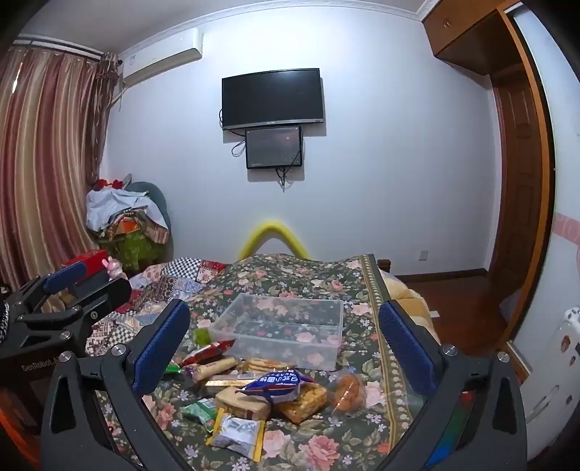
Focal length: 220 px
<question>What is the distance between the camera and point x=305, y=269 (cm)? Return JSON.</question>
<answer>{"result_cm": 89.1}</answer>
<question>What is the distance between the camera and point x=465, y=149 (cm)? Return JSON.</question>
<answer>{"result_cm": 129.1}</answer>
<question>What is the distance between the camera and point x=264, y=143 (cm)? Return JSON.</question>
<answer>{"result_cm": 141.8}</answer>
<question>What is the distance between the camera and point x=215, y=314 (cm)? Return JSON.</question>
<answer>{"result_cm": 55.8}</answer>
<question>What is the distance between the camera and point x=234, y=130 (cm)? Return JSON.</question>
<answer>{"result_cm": 148.5}</answer>
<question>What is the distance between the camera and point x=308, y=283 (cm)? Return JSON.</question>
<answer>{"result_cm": 70.3}</answer>
